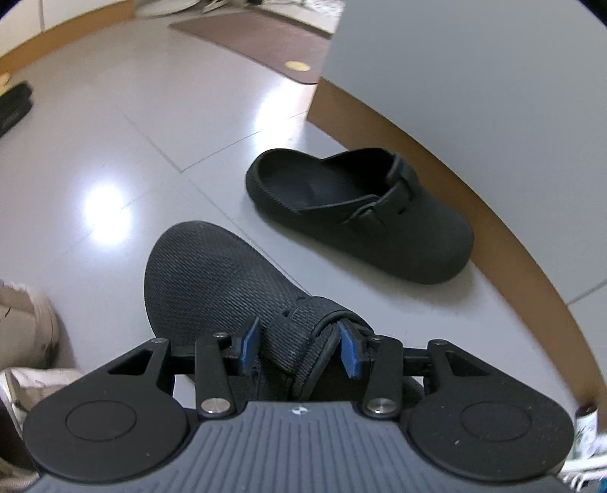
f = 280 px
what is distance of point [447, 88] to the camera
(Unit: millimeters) ~236 mm.
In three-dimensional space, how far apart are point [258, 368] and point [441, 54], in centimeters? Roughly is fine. ~33 cm.
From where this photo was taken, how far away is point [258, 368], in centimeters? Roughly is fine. ~12 cm.
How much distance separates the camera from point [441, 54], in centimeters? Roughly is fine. ~21 cm.
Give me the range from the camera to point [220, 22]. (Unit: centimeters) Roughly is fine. ~58 cm.
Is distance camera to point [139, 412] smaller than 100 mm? Yes.
